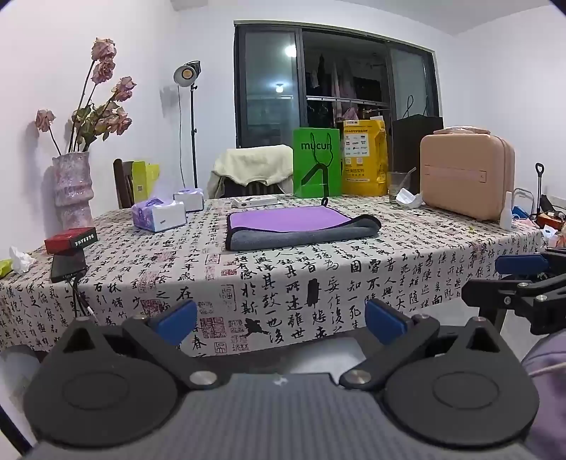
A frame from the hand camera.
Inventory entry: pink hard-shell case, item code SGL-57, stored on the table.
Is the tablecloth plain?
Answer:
No, it's patterned.
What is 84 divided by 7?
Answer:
84 divided by 7 is 12.
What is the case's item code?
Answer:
The case's item code is SGL-57.
Along the viewing direction, how far away is the table near (318, 269), in m?
Answer:
0.365 m
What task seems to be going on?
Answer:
A robot seems to be getting ready to handle the purple and grey cloth item on the table.
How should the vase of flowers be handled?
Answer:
Grip the vase gently and keep it upright.
